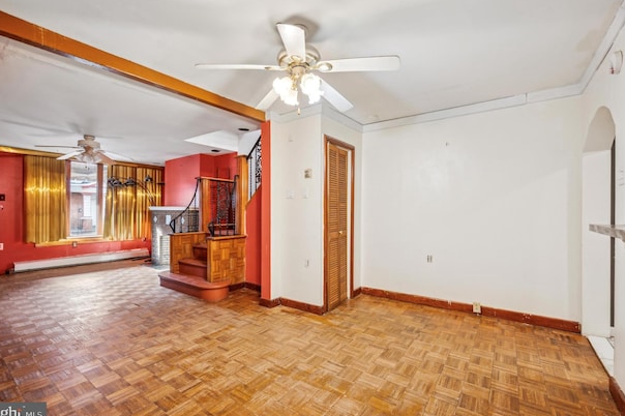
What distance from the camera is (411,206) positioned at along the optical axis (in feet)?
13.5

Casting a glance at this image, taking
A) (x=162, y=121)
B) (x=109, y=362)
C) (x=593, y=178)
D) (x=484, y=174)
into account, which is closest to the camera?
(x=109, y=362)

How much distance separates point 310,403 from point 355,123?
11.9ft

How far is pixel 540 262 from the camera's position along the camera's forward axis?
130 inches

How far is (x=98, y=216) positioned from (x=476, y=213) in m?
8.60

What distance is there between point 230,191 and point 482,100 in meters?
4.92

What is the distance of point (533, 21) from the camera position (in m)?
2.03

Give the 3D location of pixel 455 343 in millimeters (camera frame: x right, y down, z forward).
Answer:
(1456, 1372, 2886)

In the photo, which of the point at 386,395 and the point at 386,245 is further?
the point at 386,245

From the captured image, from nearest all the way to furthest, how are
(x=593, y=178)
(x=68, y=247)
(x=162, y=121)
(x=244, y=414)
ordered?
(x=244, y=414)
(x=593, y=178)
(x=162, y=121)
(x=68, y=247)

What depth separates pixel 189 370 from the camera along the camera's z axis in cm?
234

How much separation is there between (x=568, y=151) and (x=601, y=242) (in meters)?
1.02

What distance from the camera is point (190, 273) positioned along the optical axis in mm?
4836

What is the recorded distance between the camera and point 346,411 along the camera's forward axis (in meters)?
1.91

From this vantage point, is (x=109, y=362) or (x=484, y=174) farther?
(x=484, y=174)

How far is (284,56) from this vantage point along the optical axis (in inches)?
80.0

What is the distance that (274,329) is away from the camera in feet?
10.4

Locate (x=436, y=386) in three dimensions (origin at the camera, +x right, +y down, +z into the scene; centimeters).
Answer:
(95, 137, 218)

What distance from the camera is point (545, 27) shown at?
6.89 ft

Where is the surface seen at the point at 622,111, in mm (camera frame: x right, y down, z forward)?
(2196, -689, 2018)

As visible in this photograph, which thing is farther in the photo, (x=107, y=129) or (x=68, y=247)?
(x=68, y=247)

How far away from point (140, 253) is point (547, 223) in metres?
8.77

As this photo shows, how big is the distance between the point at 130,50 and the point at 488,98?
12.7 ft
